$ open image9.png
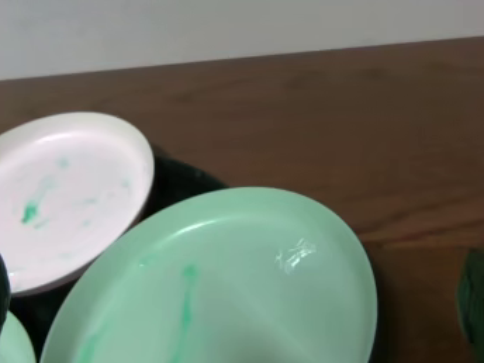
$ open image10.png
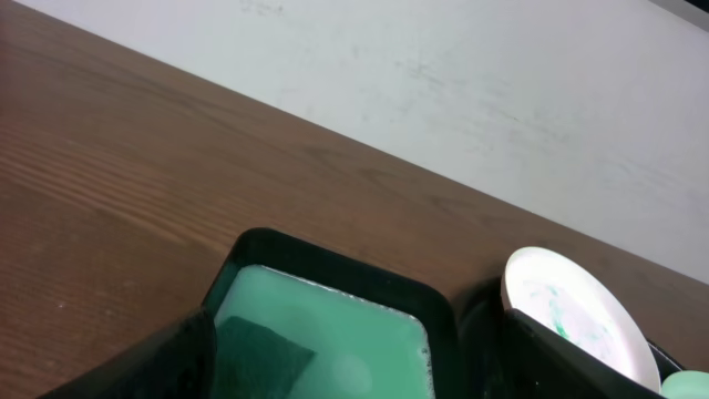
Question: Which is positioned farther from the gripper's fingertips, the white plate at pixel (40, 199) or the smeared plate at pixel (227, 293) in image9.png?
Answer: The white plate

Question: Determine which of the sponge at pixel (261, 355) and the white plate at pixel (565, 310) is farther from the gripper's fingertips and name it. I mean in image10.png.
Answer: The white plate

